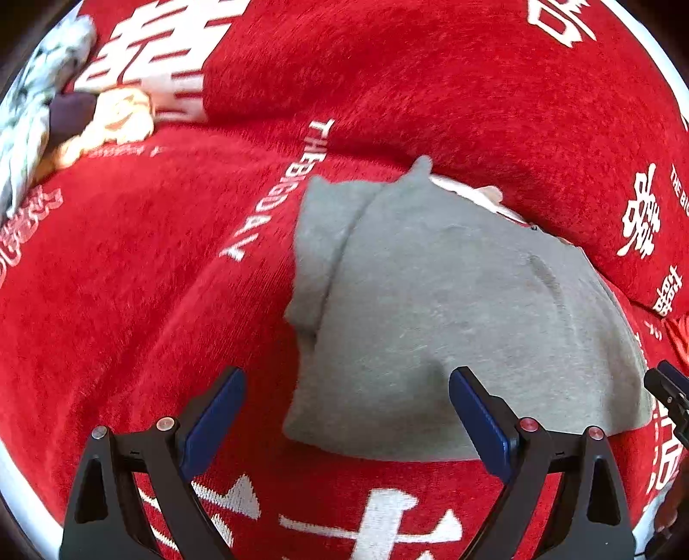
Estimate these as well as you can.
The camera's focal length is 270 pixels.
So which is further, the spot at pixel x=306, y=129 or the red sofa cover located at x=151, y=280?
spot at pixel x=306, y=129
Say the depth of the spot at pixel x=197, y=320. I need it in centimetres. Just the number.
15.4
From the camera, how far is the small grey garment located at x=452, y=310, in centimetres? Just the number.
16.1
